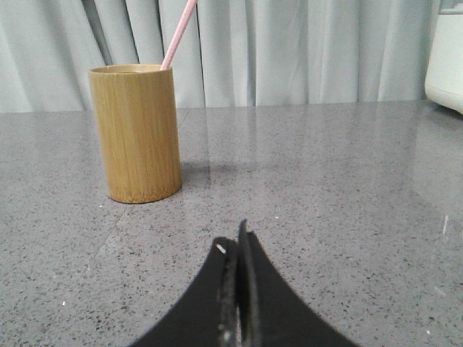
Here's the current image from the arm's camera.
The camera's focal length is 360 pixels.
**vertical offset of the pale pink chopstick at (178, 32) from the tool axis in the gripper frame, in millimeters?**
up: 69 millimeters

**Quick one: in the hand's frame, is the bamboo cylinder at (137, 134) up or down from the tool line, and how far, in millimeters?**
down: 21 millimeters

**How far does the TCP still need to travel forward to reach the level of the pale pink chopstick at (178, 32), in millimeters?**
266 millimeters

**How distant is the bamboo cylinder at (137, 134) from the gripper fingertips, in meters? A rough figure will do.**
0.25 meters

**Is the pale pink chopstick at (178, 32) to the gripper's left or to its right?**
left

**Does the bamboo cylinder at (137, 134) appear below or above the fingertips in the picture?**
above

